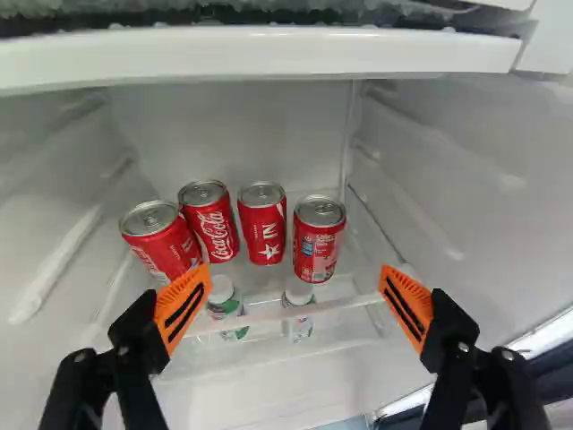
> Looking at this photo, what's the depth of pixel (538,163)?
0.143 m
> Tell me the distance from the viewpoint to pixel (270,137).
0.380 m
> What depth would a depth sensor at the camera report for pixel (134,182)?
0.337 m
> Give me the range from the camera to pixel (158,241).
0.208 m
